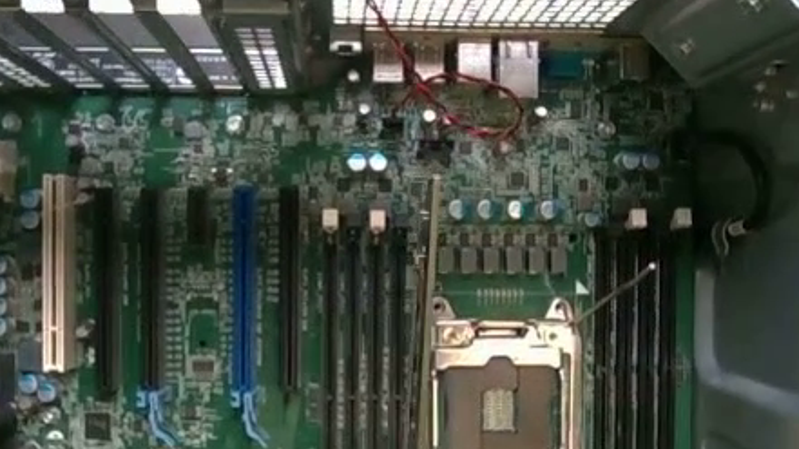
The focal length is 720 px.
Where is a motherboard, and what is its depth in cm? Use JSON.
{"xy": [211, 265], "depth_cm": 32.7}
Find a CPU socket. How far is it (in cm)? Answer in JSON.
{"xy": [506, 375], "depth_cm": 32.8}
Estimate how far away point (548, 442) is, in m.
0.329
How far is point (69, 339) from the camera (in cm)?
31.6
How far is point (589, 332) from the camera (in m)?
0.332
